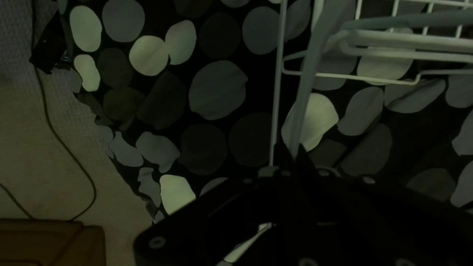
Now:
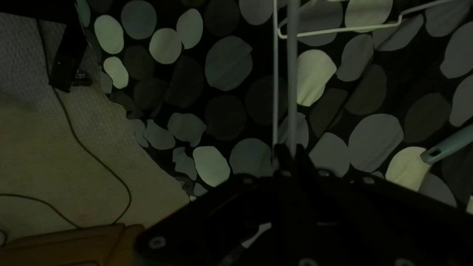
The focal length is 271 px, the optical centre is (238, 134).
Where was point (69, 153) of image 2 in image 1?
[38, 137]
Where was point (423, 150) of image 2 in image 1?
hidden
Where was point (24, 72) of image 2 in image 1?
[6, 43]
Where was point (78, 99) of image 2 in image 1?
[59, 83]
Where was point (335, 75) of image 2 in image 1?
[336, 126]
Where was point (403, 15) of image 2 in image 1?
[422, 75]
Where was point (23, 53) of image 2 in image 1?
[9, 22]
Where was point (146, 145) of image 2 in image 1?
[111, 156]
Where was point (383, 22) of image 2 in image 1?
[399, 78]
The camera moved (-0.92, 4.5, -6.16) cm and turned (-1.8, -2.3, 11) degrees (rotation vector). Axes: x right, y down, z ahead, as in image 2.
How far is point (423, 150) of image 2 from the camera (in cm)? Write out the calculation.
Same point in image 1: hidden, so can't triangulate
Depth by eye ≈ 48.1 cm
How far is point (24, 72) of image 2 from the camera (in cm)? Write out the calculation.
Same point in image 1: (6, 43)
Lens distortion: small
Corrected for the turn = (6, 43) rotated by (1.8, 2.3, -11) degrees = (9, 81)
Shift in x = 9 - 24 = -15 px
Pixels from centre = 9 - 238 = -229 px
Depth = (focal length * move right - pixels from centre * move ahead) / shift = (271 * (-0.92) - (-229) * (-6.16)) / (-15) = (-249.32 - 1410.64) / (-15) = -1659.96 / (-15) = 110.7 cm
